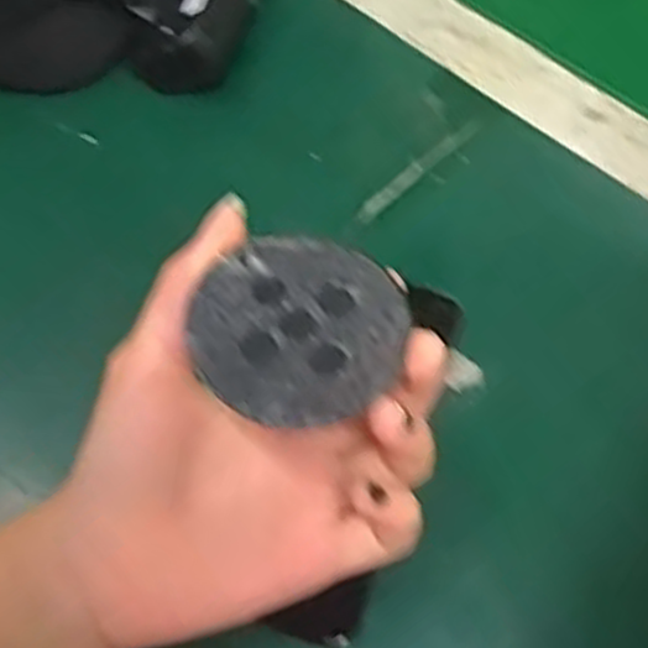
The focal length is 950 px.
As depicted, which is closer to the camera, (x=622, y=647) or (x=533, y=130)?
(x=622, y=647)

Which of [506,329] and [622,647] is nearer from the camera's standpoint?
[622,647]

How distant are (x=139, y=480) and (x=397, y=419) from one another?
3.11 inches

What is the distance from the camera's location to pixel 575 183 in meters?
0.448

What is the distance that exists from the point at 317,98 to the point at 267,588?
0.276 metres

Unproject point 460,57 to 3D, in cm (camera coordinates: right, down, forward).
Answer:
(6.8, -13.4, 48.1)

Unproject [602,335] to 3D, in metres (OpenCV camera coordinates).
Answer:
(0.121, 0.005, 0.417)

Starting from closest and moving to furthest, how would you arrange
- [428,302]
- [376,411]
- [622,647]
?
[376,411] → [622,647] → [428,302]

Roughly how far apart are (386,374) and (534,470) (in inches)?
6.52

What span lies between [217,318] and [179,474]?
0.160 ft

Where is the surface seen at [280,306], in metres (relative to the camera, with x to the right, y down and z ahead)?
(-0.013, -0.005, 0.271)

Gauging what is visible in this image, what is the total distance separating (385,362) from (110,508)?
0.299 ft

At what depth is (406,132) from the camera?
1.528 ft

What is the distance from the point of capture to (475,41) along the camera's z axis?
491 mm

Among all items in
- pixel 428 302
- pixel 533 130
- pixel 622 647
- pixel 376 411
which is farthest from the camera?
pixel 533 130

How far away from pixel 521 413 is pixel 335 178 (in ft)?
0.467

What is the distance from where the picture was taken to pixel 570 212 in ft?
1.450

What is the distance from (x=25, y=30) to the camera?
47.4 centimetres

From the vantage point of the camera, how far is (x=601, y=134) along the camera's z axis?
1.508ft

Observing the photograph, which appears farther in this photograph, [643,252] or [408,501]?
[643,252]

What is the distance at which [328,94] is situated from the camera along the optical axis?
1.569ft

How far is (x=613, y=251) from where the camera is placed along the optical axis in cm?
43.2

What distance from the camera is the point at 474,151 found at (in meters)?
0.460
